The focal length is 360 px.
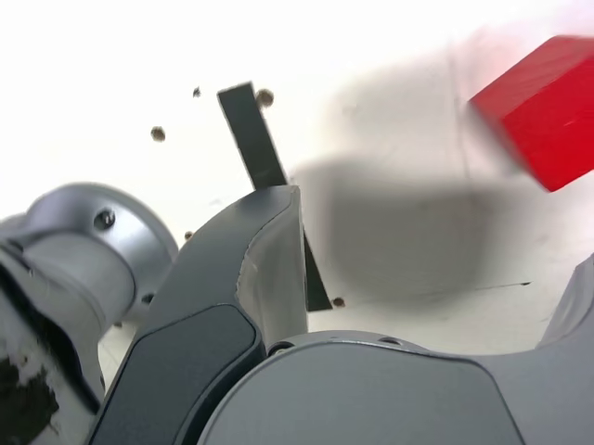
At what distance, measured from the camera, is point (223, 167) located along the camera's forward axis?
20.3cm

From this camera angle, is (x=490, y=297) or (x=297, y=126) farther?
(x=490, y=297)

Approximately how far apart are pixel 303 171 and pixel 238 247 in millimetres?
115

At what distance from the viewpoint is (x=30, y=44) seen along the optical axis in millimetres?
184

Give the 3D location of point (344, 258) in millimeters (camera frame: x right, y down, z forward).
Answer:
(31, 21, 221)

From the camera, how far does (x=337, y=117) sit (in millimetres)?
181

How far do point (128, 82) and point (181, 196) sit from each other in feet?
0.218

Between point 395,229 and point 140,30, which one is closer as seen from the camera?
point 140,30

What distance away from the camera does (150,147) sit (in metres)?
0.203

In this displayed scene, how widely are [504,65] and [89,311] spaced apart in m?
0.232

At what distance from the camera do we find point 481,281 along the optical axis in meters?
0.215

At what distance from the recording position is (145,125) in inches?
7.76

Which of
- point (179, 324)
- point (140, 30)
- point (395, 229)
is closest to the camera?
point (179, 324)

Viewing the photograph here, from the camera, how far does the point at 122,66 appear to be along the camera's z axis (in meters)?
0.183

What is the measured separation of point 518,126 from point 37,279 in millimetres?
210

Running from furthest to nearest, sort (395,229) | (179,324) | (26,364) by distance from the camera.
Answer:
1. (395,229)
2. (26,364)
3. (179,324)

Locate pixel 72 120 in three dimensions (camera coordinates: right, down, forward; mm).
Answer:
(-124, -58, 201)

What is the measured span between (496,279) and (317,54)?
162 mm

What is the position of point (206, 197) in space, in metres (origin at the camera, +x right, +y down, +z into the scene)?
(-0.052, -0.015, 0.214)

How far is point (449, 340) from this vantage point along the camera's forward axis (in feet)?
0.790

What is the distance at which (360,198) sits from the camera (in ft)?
0.657

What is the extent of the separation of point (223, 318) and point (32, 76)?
0.200m

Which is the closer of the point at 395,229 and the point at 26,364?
the point at 26,364
